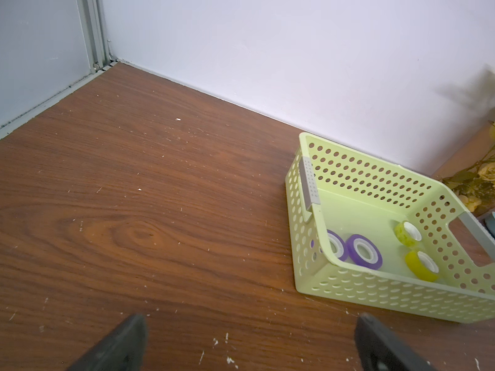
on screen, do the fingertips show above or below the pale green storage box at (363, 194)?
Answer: below
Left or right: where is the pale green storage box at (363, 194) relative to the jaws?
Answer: right
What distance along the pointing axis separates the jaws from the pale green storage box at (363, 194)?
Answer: 0.290 m
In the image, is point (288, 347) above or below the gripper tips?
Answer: below
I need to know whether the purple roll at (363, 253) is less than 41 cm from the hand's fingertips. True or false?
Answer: true
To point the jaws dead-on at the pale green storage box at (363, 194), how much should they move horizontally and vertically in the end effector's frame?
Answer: 0.211 m to the right; 0.081 m down
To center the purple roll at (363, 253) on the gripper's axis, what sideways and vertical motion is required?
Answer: 0.165 m to the right; 0.117 m down
